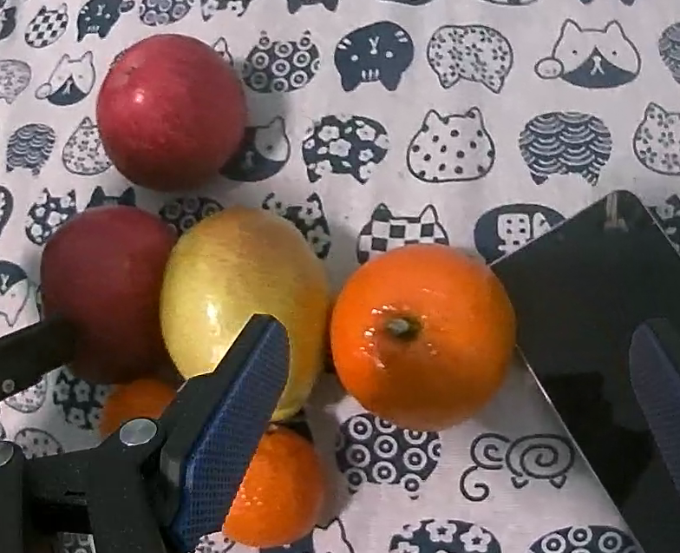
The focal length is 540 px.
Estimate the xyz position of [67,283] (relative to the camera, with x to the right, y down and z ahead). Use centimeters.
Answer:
(-10.7, 0.7, 19.0)

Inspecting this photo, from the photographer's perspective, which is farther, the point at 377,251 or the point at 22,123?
the point at 22,123

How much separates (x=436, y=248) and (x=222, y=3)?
19.1 centimetres

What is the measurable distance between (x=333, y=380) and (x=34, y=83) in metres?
0.272

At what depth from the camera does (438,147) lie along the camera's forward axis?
0.743ft

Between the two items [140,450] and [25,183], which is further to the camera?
[25,183]

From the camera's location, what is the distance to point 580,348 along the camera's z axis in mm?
184

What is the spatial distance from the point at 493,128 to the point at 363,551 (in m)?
0.187

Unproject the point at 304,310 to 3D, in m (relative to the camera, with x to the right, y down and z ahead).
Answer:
(-0.012, 0.011, 0.177)

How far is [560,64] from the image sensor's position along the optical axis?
0.703 ft

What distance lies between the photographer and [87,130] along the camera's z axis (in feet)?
0.927

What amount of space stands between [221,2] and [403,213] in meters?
0.159

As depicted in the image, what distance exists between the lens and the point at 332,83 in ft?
0.808

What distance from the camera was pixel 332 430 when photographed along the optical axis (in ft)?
0.689

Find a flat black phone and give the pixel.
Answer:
(618, 356)

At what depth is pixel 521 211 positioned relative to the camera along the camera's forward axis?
212 millimetres

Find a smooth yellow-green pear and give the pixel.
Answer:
(243,306)

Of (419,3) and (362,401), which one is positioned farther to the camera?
(419,3)

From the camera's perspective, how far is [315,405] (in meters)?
0.215
